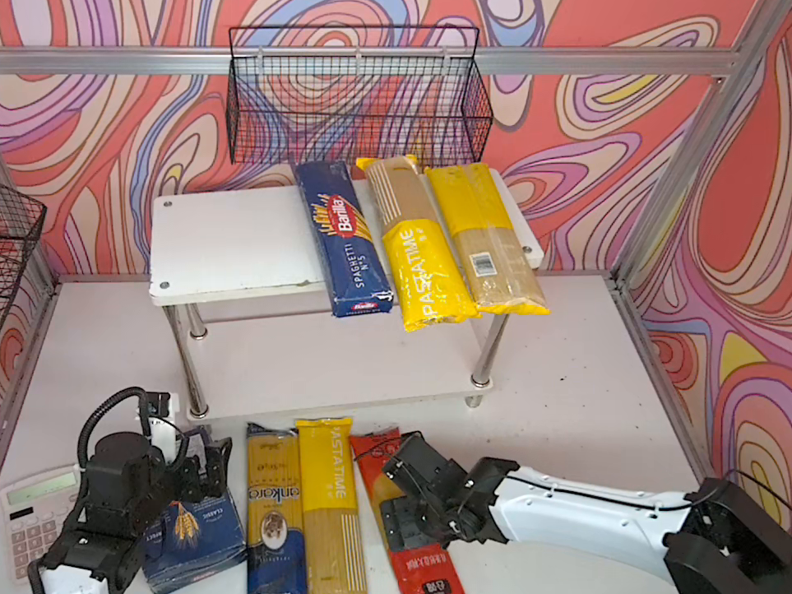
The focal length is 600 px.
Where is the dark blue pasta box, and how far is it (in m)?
(186, 542), 0.818 m
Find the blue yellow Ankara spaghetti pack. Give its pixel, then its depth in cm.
(276, 539), 86.8 cm
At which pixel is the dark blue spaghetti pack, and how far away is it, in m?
(357, 273), 0.699 m
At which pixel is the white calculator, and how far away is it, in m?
(35, 508), 0.889 m
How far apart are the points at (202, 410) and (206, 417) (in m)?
0.013
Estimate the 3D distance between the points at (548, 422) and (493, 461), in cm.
42.4
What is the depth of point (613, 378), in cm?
108.2
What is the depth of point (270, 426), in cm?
100.5
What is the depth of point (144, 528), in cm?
67.9
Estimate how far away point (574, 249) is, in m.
1.253
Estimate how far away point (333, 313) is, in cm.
69.5
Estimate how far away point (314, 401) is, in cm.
98.1
